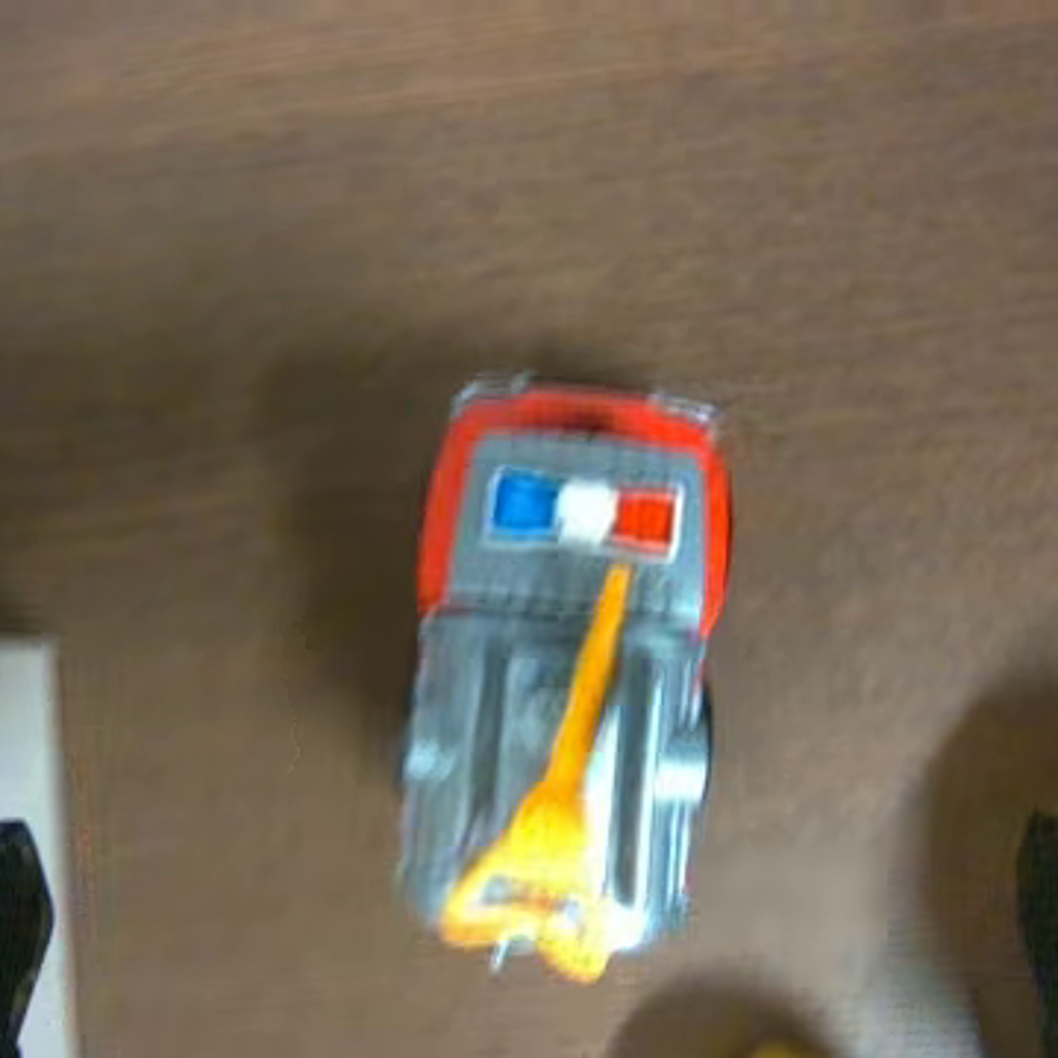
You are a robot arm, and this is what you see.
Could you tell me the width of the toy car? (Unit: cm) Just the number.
4.8
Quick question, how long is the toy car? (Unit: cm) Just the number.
9.3
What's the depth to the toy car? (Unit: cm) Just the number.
15.4
